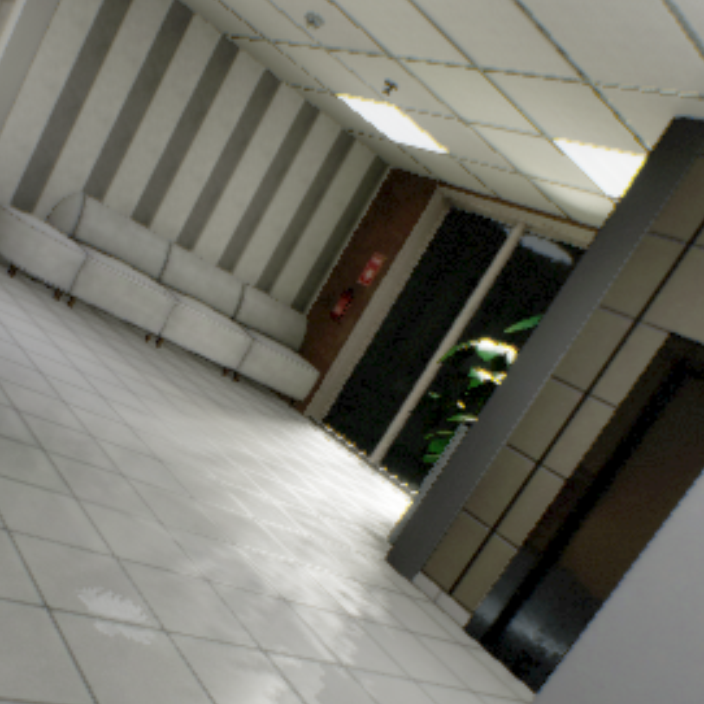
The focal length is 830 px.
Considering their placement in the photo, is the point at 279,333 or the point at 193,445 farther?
the point at 279,333

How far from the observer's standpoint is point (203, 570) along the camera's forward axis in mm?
3655

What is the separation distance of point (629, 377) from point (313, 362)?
634cm

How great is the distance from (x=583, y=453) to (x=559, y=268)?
4576mm

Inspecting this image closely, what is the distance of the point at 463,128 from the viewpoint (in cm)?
833

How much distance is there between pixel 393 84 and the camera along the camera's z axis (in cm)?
811

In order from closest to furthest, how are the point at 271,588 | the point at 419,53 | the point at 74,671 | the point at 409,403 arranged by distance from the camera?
the point at 74,671
the point at 271,588
the point at 419,53
the point at 409,403

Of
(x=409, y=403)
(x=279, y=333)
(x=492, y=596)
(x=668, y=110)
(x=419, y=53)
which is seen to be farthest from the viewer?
(x=279, y=333)

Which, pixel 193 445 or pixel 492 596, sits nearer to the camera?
pixel 492 596

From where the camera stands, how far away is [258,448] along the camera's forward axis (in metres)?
7.17

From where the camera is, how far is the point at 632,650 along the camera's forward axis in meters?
1.14

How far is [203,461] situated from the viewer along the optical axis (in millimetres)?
5623

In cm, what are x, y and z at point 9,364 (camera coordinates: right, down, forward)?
(-222, 8, 511)

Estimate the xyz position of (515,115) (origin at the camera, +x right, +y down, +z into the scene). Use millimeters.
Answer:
(1185, -1775, 7267)

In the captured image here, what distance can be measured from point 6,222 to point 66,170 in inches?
39.0

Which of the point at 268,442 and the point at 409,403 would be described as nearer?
the point at 268,442

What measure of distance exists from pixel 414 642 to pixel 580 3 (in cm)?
350

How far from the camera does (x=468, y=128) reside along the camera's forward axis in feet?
27.0

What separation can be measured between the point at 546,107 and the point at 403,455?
439 centimetres

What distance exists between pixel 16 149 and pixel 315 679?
7.25 metres

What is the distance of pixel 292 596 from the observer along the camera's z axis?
402 centimetres

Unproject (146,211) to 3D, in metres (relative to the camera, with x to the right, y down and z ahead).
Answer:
(-2.44, -1.59, 9.76)

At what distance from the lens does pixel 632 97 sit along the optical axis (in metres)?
5.86
